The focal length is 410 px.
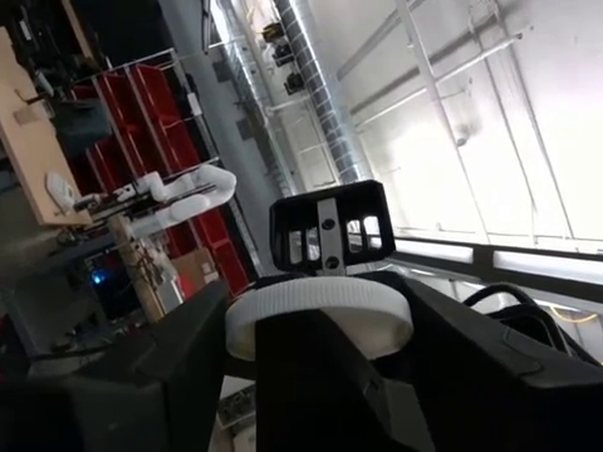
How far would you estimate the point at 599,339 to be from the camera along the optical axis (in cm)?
244.4

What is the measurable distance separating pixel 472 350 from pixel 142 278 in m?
2.057

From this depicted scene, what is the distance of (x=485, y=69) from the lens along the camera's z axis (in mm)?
2606

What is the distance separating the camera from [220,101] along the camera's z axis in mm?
4792

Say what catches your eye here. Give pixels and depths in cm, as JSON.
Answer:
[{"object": "white-capped bottle", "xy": [319, 295], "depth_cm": 8.7}]

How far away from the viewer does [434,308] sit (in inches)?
3.44

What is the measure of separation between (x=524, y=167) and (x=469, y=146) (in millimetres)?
432

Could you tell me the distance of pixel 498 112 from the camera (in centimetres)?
264.3

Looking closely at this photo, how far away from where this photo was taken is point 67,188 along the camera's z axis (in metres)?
1.964

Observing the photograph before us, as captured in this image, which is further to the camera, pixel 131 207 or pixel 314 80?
pixel 314 80

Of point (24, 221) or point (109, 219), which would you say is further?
point (24, 221)

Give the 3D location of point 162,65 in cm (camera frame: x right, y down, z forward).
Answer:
(-156.7, -180.3, 449.0)

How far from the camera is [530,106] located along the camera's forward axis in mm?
2426

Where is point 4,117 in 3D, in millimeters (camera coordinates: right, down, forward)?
(-1243, -455, 1620)

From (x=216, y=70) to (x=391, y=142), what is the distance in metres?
2.408

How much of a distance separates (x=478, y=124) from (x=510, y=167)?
0.361 meters

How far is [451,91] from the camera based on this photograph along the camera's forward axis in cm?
290.0

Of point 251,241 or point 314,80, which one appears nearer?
point 314,80
